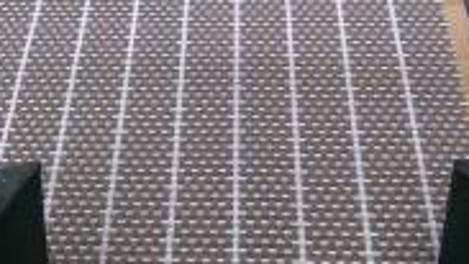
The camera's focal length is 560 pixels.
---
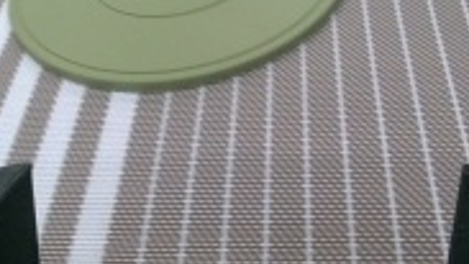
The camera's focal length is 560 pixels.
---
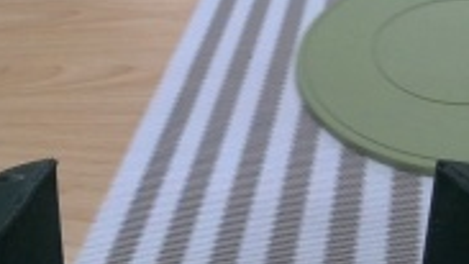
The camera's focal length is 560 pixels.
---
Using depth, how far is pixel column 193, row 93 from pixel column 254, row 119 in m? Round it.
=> 0.04 m
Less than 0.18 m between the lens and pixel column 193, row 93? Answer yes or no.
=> no
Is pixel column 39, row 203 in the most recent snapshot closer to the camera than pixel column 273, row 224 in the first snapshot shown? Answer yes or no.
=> yes
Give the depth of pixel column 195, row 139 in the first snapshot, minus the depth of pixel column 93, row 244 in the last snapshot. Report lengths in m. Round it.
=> -0.12 m
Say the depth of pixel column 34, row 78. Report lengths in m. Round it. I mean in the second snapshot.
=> 0.23 m
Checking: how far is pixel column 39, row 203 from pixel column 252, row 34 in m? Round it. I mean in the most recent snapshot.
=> 0.26 m
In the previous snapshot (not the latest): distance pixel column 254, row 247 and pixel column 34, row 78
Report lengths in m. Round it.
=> 0.12 m
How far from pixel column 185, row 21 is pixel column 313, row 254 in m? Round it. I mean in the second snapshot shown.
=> 0.12 m
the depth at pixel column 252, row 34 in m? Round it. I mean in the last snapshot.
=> 0.33 m
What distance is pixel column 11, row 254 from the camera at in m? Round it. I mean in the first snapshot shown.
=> 0.07 m
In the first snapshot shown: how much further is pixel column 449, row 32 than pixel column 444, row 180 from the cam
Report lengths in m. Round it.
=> 0.02 m
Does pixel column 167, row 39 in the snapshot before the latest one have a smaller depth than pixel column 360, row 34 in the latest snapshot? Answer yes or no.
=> yes
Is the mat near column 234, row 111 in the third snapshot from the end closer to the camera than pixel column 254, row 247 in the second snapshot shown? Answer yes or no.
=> yes
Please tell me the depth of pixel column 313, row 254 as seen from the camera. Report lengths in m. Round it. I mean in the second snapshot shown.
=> 0.16 m
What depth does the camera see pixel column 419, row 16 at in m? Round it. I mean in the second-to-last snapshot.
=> 0.23 m
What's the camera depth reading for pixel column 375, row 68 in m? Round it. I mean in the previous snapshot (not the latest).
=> 0.21 m
